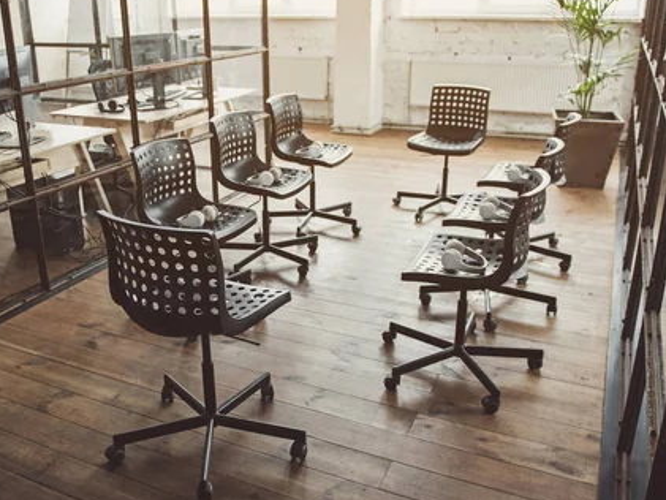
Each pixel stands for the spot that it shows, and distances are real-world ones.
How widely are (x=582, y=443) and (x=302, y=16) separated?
5.80m

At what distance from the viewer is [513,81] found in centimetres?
648

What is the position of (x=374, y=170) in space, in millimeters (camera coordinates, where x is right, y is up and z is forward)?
(345, 679, 5664)

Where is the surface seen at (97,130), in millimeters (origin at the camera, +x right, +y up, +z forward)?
(-1438, 729, 3944)

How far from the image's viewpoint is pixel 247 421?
7.48 feet

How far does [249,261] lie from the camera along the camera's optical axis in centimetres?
371

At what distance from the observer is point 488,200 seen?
3159mm

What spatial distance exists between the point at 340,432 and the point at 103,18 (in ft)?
9.43

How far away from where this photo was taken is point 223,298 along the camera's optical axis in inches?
78.5

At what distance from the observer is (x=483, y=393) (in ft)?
8.69

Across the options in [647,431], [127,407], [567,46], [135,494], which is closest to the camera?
[647,431]

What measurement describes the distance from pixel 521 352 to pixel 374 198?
2.38m

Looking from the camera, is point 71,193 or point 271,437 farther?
point 71,193

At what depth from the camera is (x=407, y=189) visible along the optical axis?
5186 millimetres

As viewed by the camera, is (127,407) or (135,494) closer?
(135,494)

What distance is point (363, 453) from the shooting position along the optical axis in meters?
2.30

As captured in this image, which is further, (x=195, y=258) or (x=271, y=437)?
(x=271, y=437)

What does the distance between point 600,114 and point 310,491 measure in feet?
14.1

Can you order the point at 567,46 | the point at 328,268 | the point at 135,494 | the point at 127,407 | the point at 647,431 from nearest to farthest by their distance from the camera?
the point at 647,431 → the point at 135,494 → the point at 127,407 → the point at 328,268 → the point at 567,46

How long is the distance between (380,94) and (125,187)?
3351 mm

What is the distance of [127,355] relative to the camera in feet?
9.42

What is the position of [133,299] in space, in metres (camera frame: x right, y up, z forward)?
(-0.63, -0.16, 2.06)

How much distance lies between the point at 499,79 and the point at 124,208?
12.7 feet
